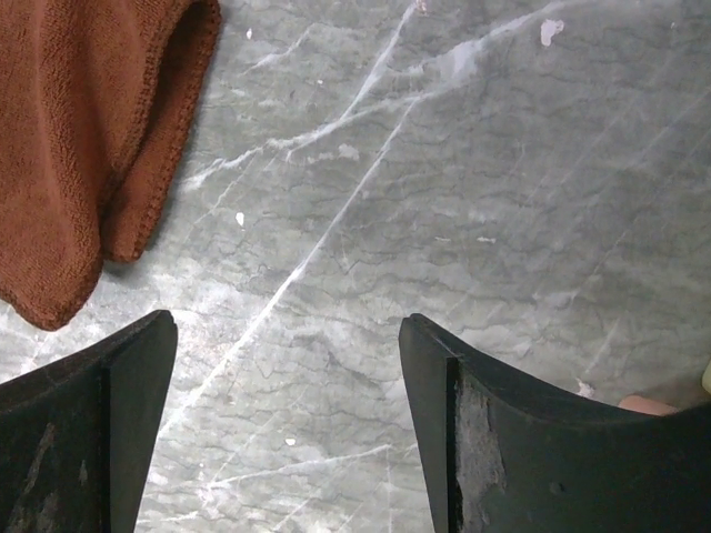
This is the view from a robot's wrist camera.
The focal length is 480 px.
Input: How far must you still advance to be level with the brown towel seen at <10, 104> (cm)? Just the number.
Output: 10
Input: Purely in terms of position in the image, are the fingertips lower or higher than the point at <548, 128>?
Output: Lower
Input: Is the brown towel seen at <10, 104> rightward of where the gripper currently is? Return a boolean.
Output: False
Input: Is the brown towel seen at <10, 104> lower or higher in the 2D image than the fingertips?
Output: Higher
